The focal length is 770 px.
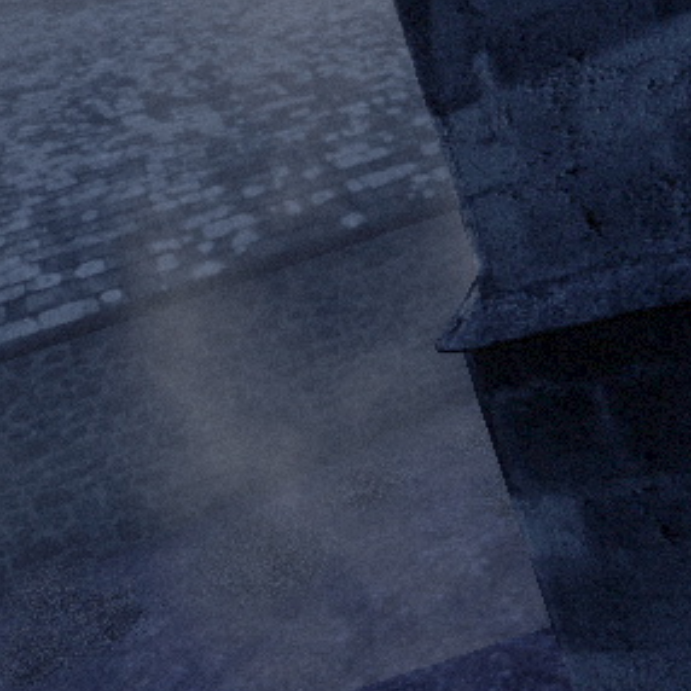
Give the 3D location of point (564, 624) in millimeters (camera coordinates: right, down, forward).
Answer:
(944, 1195, 3221)

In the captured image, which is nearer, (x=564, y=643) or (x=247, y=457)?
(x=564, y=643)

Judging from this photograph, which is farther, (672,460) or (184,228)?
(184,228)

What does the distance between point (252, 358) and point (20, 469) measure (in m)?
3.03

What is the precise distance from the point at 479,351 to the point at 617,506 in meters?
0.81

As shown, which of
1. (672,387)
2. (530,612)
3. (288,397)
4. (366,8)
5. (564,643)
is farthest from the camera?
(366,8)

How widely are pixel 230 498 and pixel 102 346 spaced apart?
8.27 ft

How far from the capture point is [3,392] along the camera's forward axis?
9.41 meters

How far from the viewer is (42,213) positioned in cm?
1067

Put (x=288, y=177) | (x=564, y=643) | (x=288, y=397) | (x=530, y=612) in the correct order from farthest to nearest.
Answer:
1. (x=288, y=177)
2. (x=288, y=397)
3. (x=530, y=612)
4. (x=564, y=643)

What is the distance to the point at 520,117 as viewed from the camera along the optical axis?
2765mm

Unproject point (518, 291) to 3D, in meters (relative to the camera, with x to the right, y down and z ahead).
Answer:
(0.67, -0.21, 2.92)

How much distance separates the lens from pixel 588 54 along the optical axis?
8.50ft

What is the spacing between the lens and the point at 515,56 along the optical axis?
2710 mm

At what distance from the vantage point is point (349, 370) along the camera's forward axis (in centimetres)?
1055

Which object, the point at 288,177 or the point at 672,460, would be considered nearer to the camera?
the point at 672,460

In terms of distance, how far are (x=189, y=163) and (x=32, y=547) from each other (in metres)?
5.52

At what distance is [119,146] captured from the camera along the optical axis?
38.0 feet

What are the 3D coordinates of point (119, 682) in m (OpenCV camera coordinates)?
(-1.86, 2.83, 6.61)

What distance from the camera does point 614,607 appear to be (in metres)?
3.08

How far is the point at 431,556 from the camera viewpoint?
685cm

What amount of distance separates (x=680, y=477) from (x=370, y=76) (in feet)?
36.5

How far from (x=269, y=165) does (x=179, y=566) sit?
222 inches
